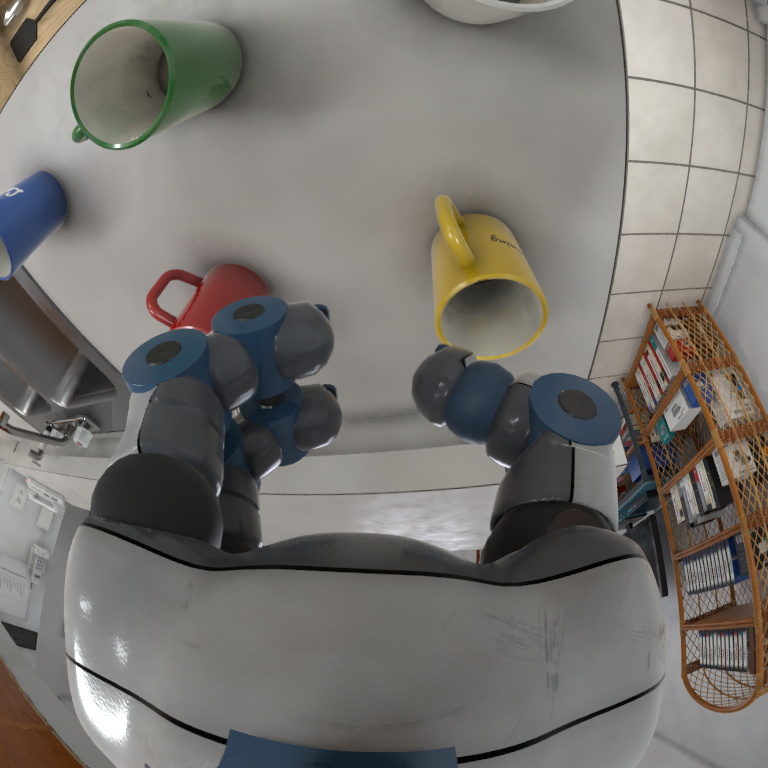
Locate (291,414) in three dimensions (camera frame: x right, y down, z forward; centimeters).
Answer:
(-2.7, 0.9, 10.0)

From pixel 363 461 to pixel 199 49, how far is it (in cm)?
44.0

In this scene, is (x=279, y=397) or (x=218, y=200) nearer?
(x=279, y=397)

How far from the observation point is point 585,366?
0.39 metres

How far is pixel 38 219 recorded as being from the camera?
0.19m

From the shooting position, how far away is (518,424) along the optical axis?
0.259 ft

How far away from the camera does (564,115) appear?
17.6 cm

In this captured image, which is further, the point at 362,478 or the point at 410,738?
the point at 362,478

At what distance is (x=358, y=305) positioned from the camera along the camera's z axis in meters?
0.34

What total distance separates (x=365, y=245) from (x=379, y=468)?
265 millimetres

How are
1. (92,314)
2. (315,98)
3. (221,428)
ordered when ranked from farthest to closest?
(92,314) > (315,98) > (221,428)

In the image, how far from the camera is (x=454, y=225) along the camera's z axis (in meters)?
0.19

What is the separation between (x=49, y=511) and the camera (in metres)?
0.99

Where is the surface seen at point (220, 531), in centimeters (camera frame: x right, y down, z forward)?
(-2.9, 2.6, 5.3)

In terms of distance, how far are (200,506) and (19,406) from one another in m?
1.27

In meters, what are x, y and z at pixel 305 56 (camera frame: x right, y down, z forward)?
(-0.053, -0.223, 0.157)

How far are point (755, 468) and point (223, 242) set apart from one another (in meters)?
1.64

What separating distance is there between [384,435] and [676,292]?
165.7cm

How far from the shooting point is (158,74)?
145mm

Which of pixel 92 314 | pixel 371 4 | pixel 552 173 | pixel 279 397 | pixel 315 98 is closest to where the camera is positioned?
pixel 279 397

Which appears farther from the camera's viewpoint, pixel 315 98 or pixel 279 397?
pixel 315 98

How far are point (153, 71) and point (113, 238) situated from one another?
18.9cm

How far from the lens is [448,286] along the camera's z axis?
0.701 ft
